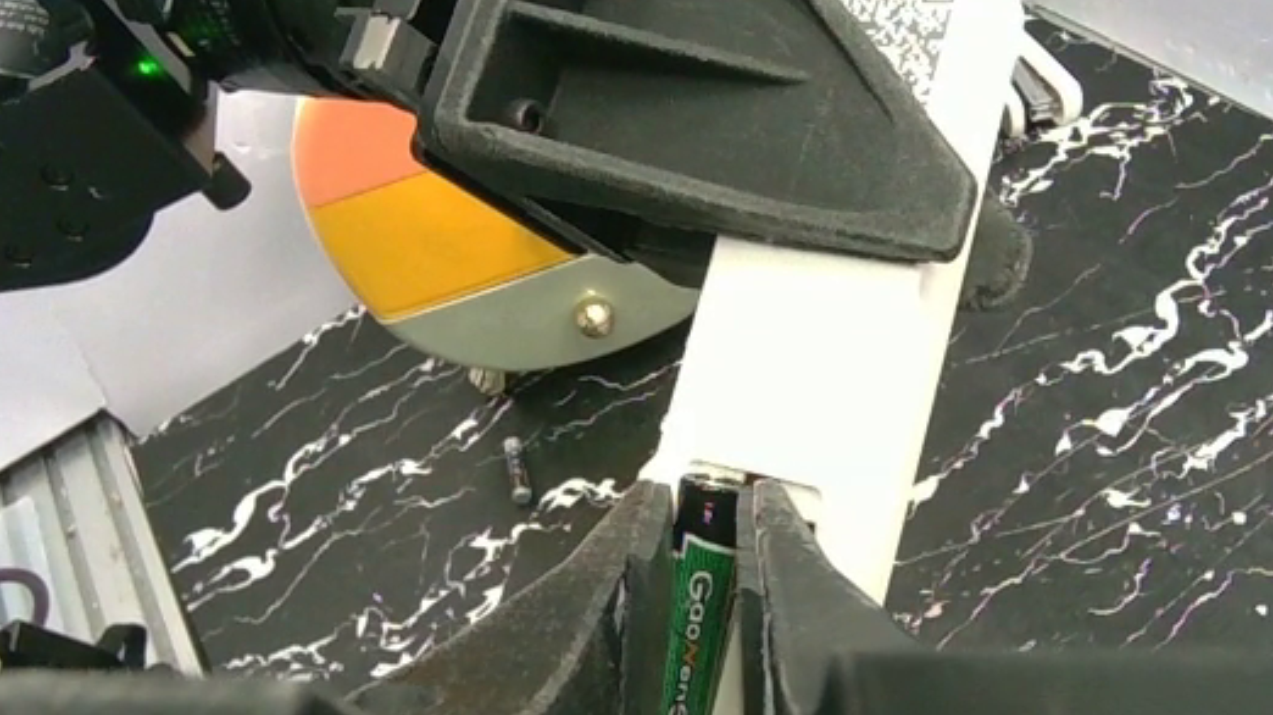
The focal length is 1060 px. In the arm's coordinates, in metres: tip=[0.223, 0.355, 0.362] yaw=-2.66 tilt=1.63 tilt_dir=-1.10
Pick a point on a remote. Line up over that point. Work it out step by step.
Remote: pixel (866, 320)
Going straight down, the gripper lands at: (704, 517)
Gap right in the picture ≈ 0.027 m
Gap up in the picture ≈ 0.021 m
Picture right, in the arm's axes = (cos(yaw), sin(yaw)) = (cos(-2.66), sin(-2.66)) = (-0.886, -0.463)
Picture up, in the arm's axes = (-sin(yaw), cos(yaw)) = (0.463, -0.886)
Move = gap right × picture right + gap up × picture up = 0.027 × (-0.886, -0.463) + 0.021 × (0.463, -0.886) = (-0.014, -0.031) m
New position = tip + move = (0.223, 0.355) + (-0.014, -0.031) = (0.209, 0.324) m
Distance to move = √((-0.014)² + (-0.031)²) = 0.034 m
Lined up before moving (within 0.02 m)? 0.034 ≥ 0.02, so no
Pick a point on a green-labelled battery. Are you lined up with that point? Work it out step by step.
Green-labelled battery: pixel (703, 625)
Going straight down, the gripper lands at: (704, 517)
Gap right in the picture ≈ -0.001 m
Gap up in the picture ≈ -0.013 m
Picture right, in the arm's axes = (cos(yaw), sin(yaw)) = (cos(-2.66), sin(-2.66)) = (-0.886, -0.463)
Picture up, in the arm's axes = (-sin(yaw), cos(yaw)) = (0.463, -0.886)
Move = gap right × picture right + gap up × picture up = -0.001 × (-0.886, -0.463) + (-0.013) × (0.463, -0.886) = (-0.005, 0.012) m
New position = tip + move = (0.223, 0.355) + (-0.005, 0.012) = (0.218, 0.367) m
Distance to move = √((-0.005)² + 0.012²) = 0.013 m
Lined up (within 0.02 m)? 0.013 < 0.02, so yes
